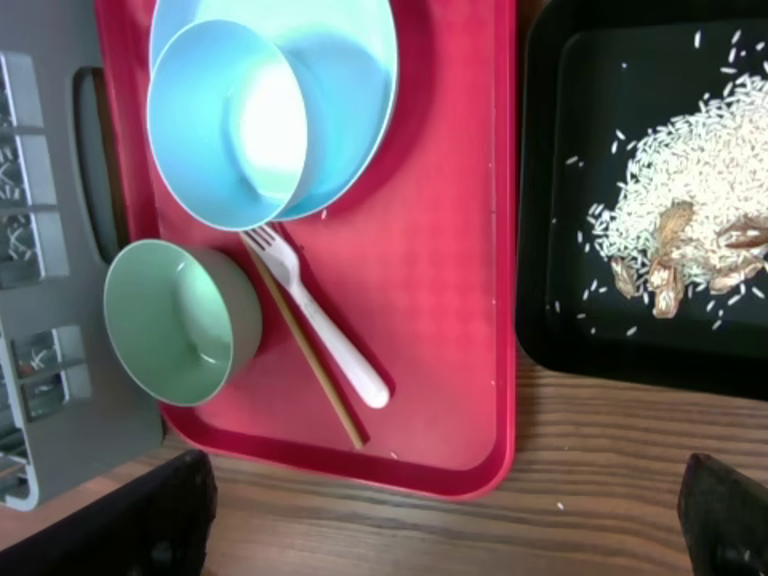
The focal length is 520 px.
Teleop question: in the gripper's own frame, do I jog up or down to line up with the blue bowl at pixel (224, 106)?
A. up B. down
A
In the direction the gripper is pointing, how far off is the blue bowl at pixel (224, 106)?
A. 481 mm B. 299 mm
B
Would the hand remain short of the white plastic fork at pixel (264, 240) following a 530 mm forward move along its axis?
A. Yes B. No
B
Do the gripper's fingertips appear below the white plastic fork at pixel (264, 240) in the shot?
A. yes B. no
A
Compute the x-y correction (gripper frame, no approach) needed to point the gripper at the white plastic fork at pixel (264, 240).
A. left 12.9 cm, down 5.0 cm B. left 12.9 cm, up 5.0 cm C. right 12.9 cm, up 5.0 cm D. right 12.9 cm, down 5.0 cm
A
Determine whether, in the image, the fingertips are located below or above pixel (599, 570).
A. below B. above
B
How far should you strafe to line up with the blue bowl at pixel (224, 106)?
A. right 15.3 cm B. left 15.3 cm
B
